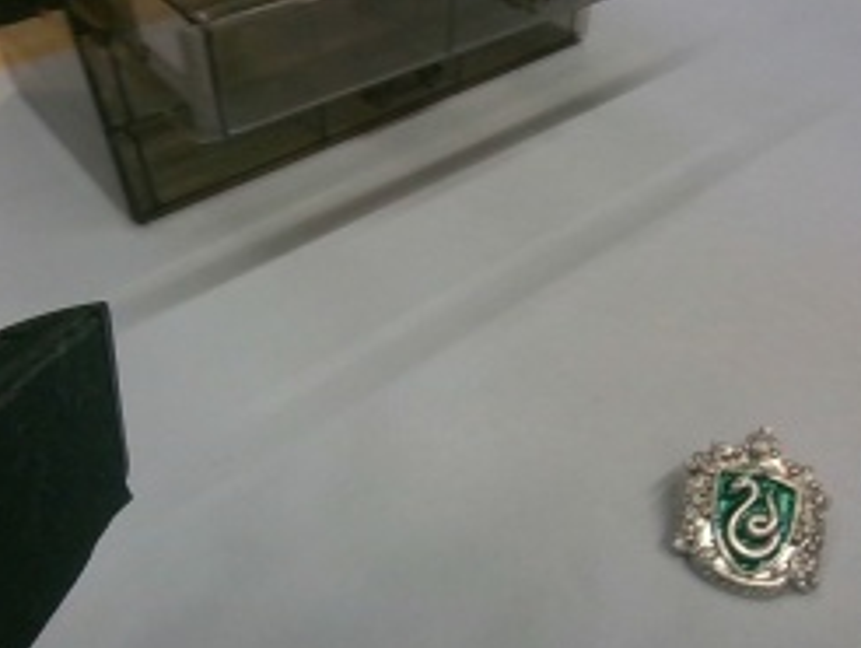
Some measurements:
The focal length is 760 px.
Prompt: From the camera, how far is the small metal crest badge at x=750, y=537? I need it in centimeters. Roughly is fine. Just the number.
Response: 18

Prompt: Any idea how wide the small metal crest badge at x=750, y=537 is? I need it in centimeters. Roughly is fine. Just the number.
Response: 3

